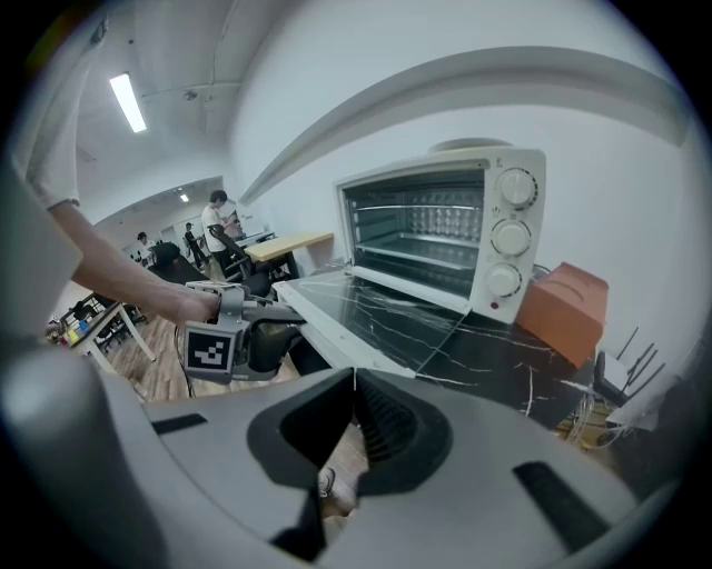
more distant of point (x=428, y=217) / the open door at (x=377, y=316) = point (x=428, y=217)
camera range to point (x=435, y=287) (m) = 0.320
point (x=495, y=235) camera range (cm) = 18.6
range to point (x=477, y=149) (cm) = 15.5
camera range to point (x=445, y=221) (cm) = 45.3
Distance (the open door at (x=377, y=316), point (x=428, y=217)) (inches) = 14.4
